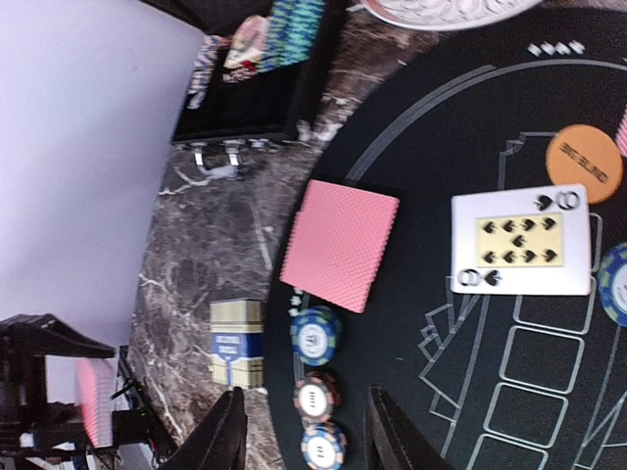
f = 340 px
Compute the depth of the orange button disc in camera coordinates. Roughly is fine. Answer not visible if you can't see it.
Roughly 0.15 metres

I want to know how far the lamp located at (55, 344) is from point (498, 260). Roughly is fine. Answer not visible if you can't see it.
not visible

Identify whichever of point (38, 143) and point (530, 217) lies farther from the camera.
Point (38, 143)

